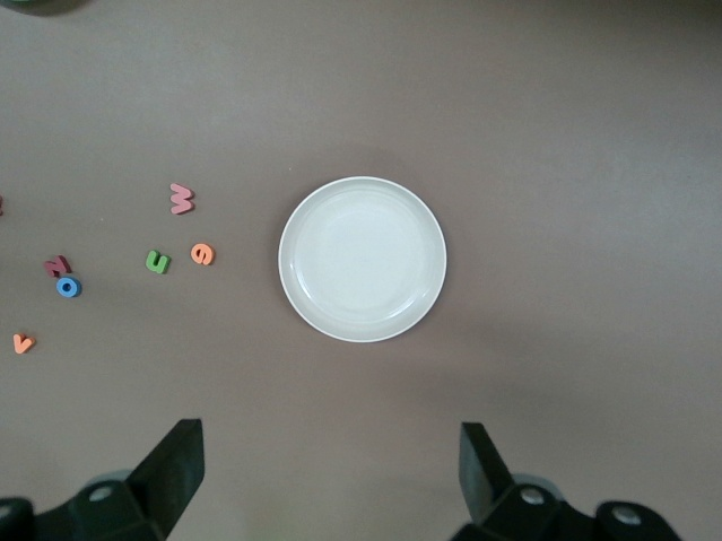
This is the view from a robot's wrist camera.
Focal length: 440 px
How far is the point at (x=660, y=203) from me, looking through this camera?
53cm.

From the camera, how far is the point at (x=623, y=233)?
53cm.

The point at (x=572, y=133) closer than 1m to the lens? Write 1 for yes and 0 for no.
1

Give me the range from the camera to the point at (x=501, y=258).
54cm.

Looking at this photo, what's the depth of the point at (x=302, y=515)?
61cm.

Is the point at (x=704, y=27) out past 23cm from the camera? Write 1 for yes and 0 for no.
1

